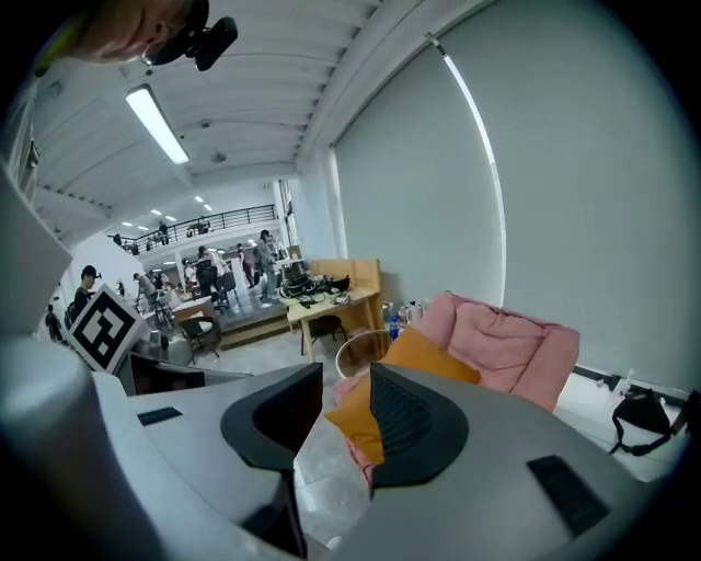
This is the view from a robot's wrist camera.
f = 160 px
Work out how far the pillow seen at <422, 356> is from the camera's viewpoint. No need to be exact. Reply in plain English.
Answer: The z-distance from the camera to the pillow seen at <422, 356> is 0.6 m.
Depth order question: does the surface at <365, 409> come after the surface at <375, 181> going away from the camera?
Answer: no
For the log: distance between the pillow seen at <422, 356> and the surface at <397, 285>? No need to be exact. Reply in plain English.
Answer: In the real scene, the pillow seen at <422, 356> and the surface at <397, 285> are separated by 1.0 m, point to point.
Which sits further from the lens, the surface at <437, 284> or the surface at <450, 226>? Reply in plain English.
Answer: Ranking the surface at <450, 226> and the surface at <437, 284> by depth, the farther comes out as the surface at <437, 284>.
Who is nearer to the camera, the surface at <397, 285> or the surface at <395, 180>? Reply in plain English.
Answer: Between the surface at <397, 285> and the surface at <395, 180>, the one closer to the camera is the surface at <395, 180>.
